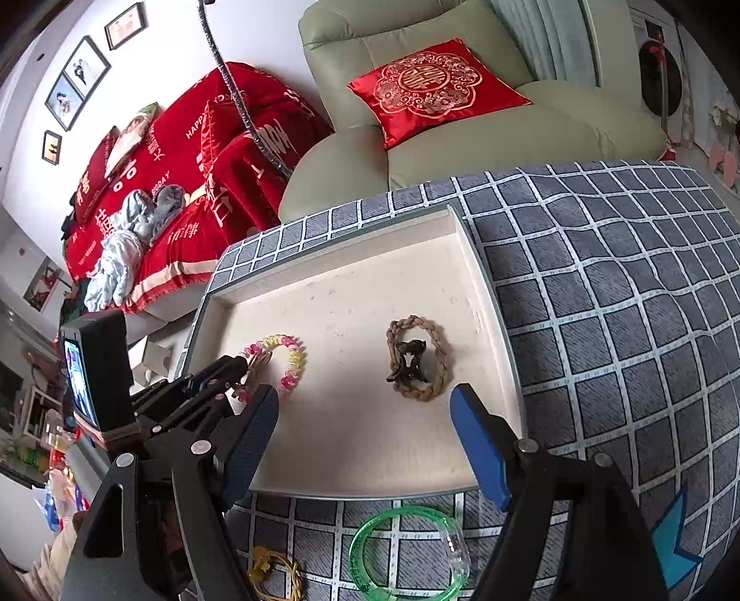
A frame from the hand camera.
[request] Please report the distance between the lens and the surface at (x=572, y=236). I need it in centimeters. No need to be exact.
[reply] 20 centimeters
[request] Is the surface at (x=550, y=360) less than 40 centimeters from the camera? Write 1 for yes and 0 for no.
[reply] 1
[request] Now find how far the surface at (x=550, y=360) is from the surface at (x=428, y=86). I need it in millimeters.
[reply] 749 millimeters
